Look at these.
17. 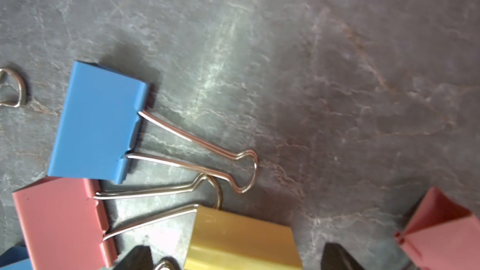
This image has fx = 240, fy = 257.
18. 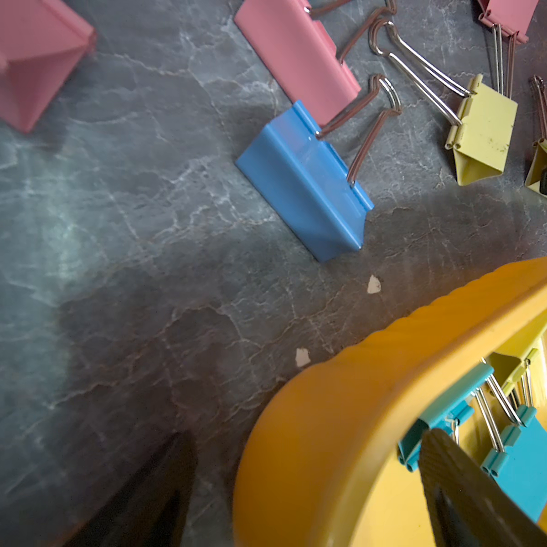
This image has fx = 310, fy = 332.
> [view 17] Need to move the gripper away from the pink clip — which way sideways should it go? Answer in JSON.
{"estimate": "left"}
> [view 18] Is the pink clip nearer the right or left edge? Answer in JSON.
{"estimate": "left"}
